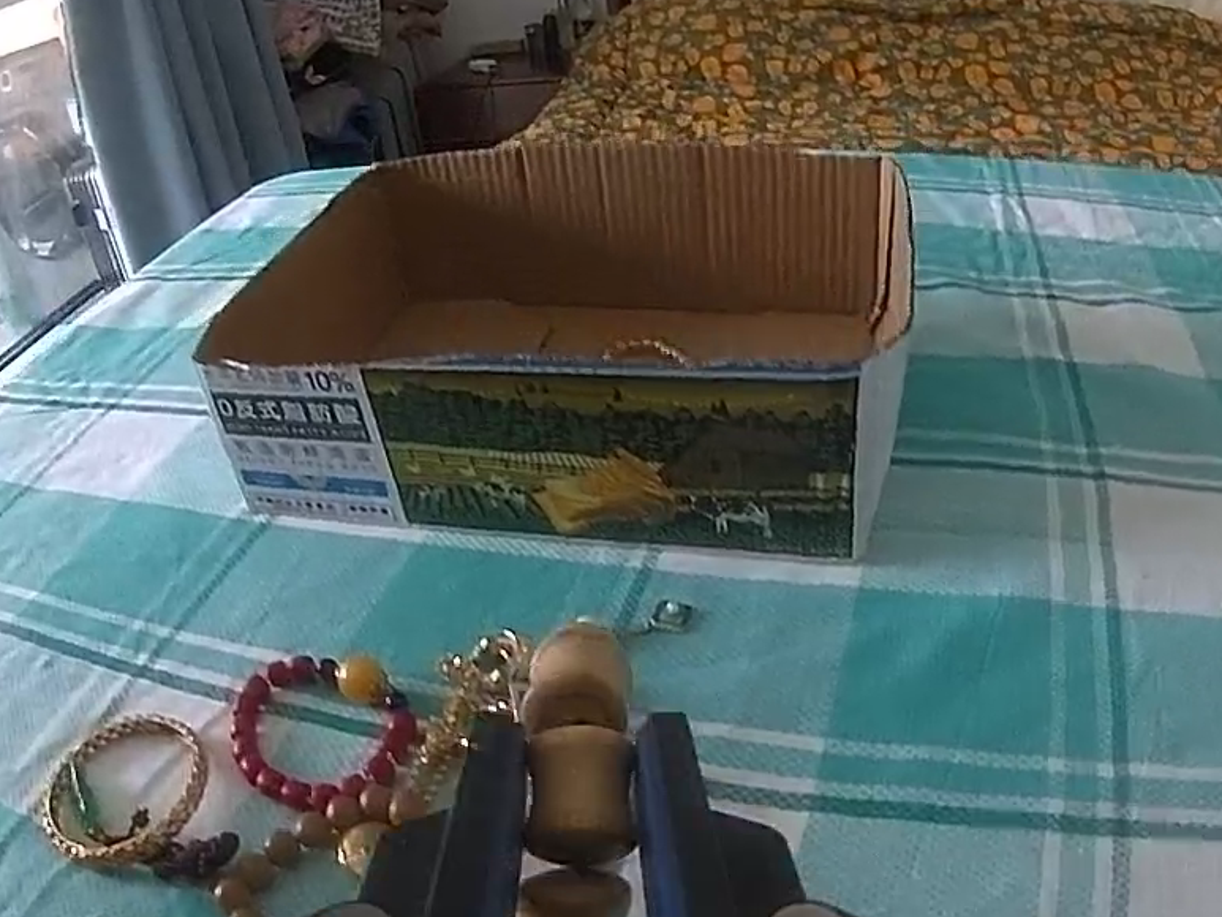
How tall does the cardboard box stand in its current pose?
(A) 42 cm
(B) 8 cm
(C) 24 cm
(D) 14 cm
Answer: (B) 8 cm
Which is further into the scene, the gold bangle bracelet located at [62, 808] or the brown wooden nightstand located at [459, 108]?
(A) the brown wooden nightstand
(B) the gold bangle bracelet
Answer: (A) the brown wooden nightstand
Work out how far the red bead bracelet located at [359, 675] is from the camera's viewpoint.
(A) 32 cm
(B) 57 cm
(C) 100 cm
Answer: (A) 32 cm
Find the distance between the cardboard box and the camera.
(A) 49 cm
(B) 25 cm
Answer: (A) 49 cm
